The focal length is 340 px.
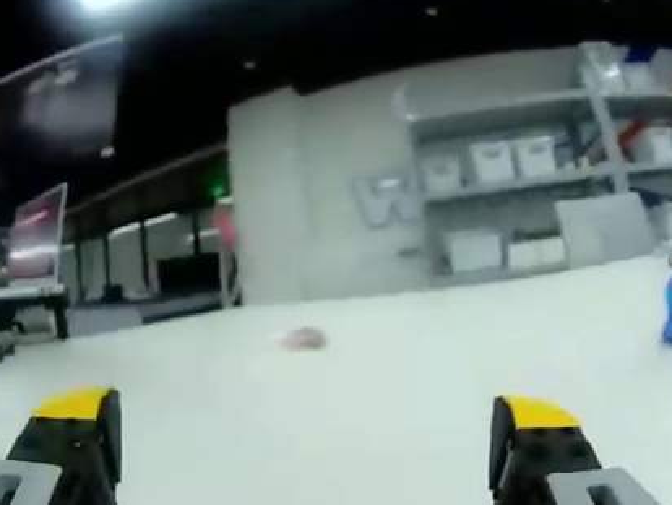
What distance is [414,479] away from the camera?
155mm

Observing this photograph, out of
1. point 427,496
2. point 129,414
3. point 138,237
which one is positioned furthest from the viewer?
point 138,237

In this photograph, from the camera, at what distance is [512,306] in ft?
2.06

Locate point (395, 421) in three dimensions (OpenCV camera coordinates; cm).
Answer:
(4.7, 12.6, 23.5)

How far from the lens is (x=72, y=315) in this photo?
2235 mm

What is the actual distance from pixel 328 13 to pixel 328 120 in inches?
41.63

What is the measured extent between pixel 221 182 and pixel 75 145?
10.593ft

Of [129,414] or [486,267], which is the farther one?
[486,267]

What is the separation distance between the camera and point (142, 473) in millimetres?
158

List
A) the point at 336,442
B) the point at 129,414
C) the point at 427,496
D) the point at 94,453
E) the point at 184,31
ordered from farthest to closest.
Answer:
the point at 184,31 > the point at 129,414 > the point at 336,442 > the point at 427,496 > the point at 94,453

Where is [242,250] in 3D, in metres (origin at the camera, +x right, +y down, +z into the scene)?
(-0.846, -0.012, 3.063)

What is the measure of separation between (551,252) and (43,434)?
2.75 meters

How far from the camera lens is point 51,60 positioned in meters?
0.59

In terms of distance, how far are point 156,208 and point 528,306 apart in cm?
429.2

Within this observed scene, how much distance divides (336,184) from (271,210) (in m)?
0.63

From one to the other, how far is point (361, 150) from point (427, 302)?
2403mm

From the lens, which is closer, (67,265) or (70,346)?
(70,346)

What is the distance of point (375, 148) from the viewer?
3013mm

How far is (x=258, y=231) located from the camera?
9.982 ft

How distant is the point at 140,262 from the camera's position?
392.7cm

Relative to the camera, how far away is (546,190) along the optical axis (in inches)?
100.55

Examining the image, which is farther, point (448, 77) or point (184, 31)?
point (448, 77)

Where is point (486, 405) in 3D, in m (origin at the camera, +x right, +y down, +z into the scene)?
(0.120, 0.119, 0.233)
